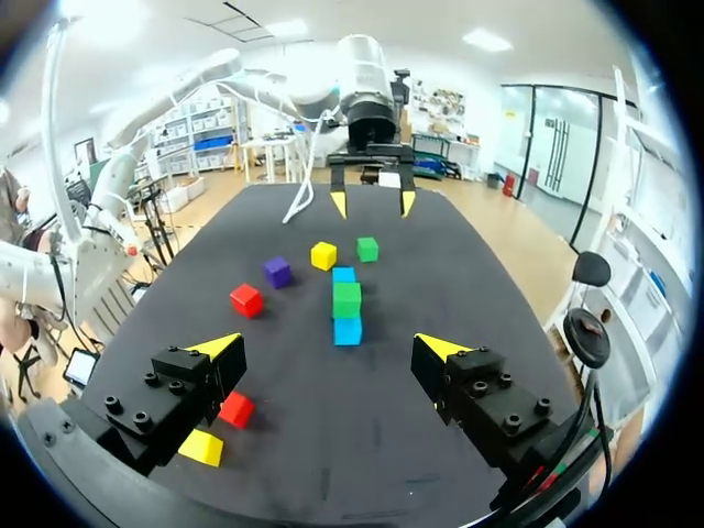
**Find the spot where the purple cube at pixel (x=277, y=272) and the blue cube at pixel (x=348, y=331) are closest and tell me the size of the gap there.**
11.7 cm

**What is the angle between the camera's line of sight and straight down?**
54°

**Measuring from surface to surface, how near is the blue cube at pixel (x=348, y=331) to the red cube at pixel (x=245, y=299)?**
10.2 cm

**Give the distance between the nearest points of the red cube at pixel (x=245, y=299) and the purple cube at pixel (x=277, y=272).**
3.9 cm

